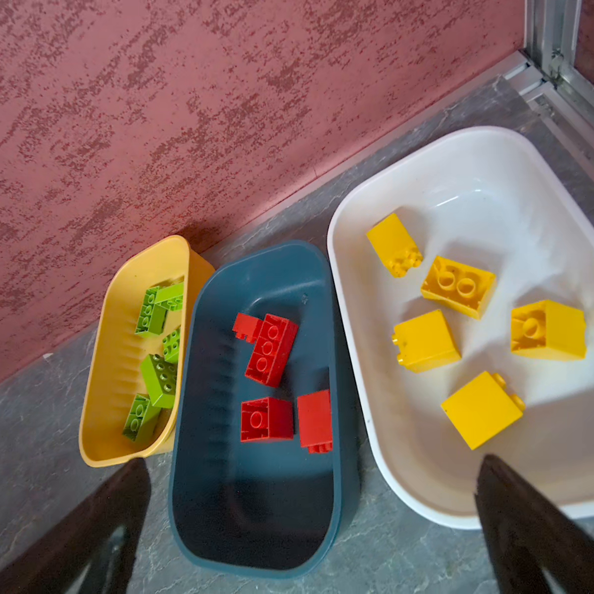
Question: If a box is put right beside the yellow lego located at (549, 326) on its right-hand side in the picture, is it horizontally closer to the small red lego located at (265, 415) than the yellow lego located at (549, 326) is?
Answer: no

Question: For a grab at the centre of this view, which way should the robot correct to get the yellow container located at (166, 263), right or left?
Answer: left

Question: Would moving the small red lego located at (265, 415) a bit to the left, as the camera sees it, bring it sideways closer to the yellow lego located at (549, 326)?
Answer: no

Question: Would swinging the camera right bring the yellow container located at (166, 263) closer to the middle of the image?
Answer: no

